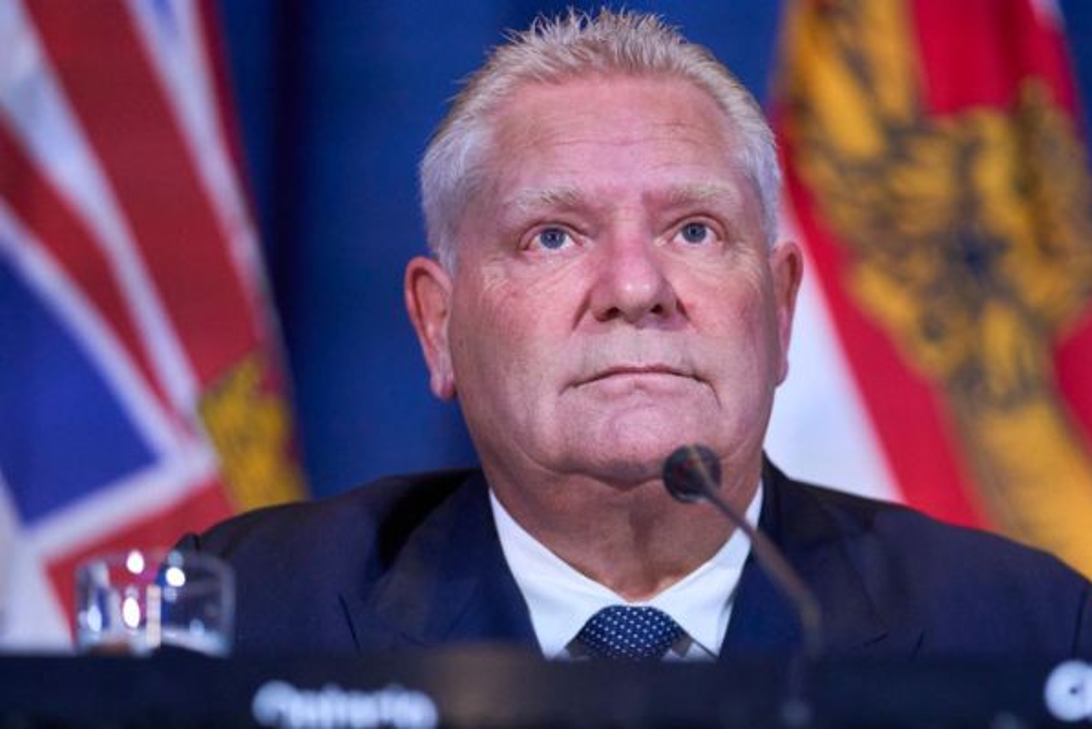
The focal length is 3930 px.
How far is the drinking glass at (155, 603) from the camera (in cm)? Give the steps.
Edge pixels: (76, 600), (235, 604)
Real size across the line of sight: about 12.7 cm
Apparent size = sqrt((235 - 76)^2 + (604 - 600)^2) = 159 px
Depth = focal length * real size / apparent size = 3930 * 12.7 / 159 = 313.9 cm
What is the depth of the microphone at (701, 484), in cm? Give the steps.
Edge pixels: (676, 448), (813, 721)
Real size across the line of sight: about 26.8 cm
Apparent size = sqrt((813 - 676)^2 + (721 - 448)^2) = 305 px
Depth = focal length * real size / apparent size = 3930 * 26.8 / 305 = 345.3 cm
